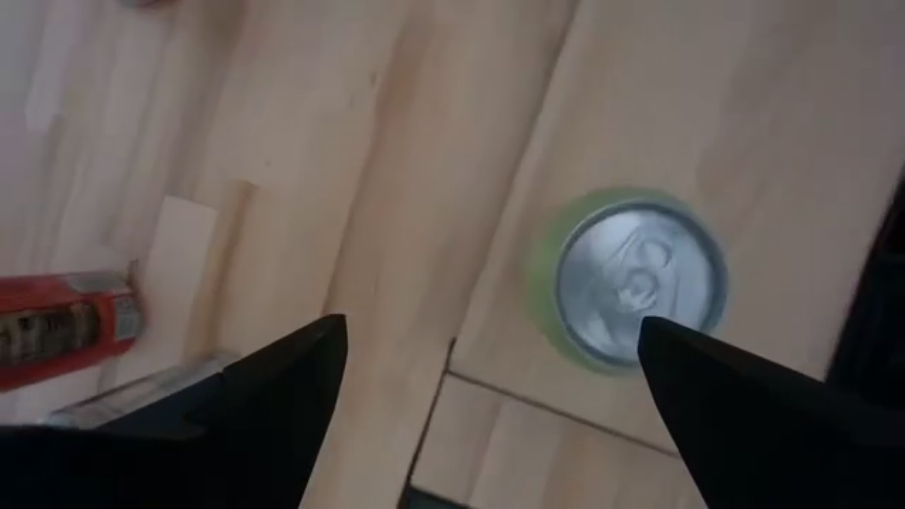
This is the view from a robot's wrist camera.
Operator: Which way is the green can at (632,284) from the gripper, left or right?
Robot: right
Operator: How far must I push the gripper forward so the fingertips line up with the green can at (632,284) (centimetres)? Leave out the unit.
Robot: 3.3
